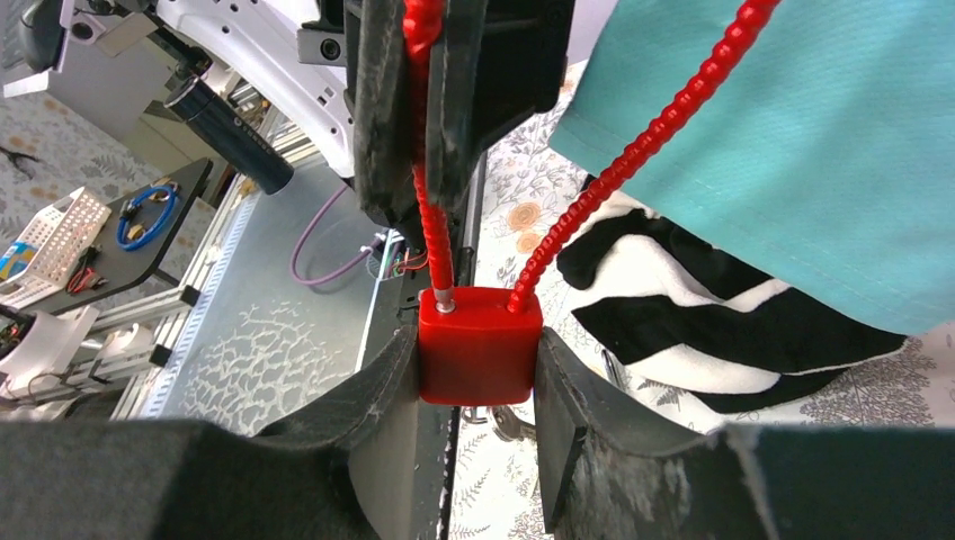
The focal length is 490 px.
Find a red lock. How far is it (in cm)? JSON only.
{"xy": [479, 340], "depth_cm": 12.9}
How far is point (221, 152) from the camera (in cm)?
80.1
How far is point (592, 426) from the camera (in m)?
0.073
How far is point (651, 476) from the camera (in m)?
0.047
